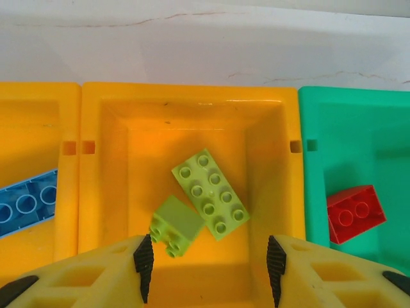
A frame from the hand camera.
the small light green brick at pixel column 174, row 225 left or right of hand ... left
Aim at the green bin at pixel column 359, row 122 image vertical direction ... up
measured fingertip distance to the blue brick at pixel column 26, row 204 ... 148 millimetres
gripper tip distance to the red brick at pixel column 356, row 213 ... 162 millimetres
